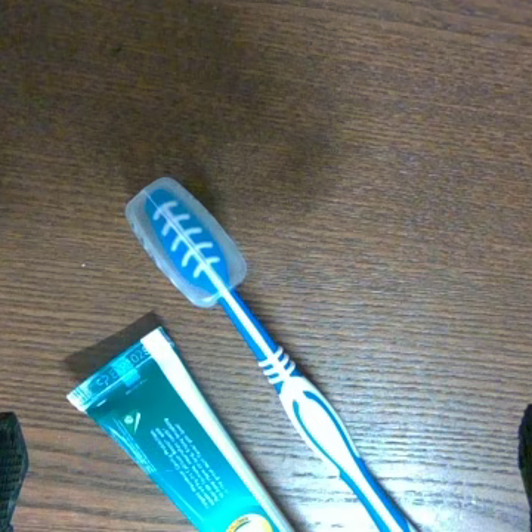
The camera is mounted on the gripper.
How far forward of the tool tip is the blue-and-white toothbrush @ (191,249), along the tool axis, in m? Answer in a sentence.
Depth-wise, along the approach, the blue-and-white toothbrush @ (191,249) lies in front of the fingers by 0.047 m.
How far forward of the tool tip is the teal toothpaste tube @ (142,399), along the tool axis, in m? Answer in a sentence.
Depth-wise, along the approach, the teal toothpaste tube @ (142,399) lies in front of the fingers by 0.043 m.
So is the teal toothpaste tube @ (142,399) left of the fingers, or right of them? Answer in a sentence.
Relative to the gripper, the teal toothpaste tube @ (142,399) is on the left.
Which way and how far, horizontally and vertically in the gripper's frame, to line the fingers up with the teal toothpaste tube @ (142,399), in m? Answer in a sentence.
To line the gripper up with the teal toothpaste tube @ (142,399) in its own frame, it should move 0.034 m left and 0.027 m down.
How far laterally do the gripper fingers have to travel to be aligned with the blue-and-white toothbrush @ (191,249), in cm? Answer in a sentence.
The horizontal offset in the image from the tool tip to the blue-and-white toothbrush @ (191,249) is 1.7 cm left.
